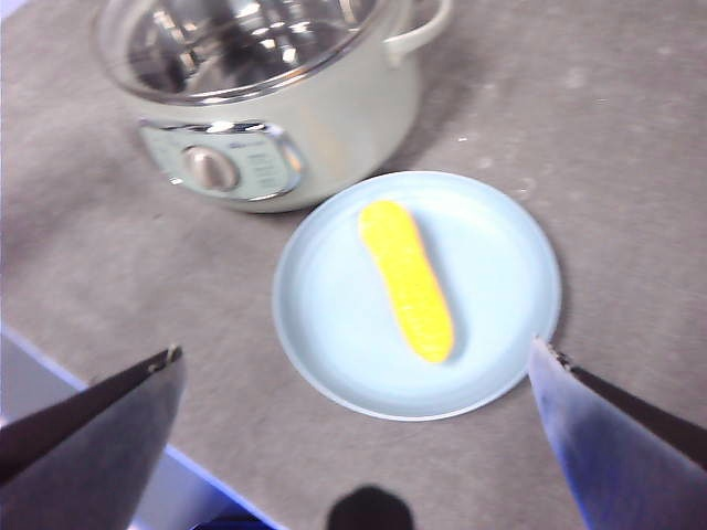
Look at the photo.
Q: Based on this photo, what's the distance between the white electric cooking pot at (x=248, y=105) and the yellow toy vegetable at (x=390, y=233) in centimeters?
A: 12.9
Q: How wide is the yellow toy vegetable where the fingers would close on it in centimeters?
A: 3.4
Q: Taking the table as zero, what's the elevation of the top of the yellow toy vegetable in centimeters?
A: 3.9
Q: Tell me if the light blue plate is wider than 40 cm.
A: Nope.
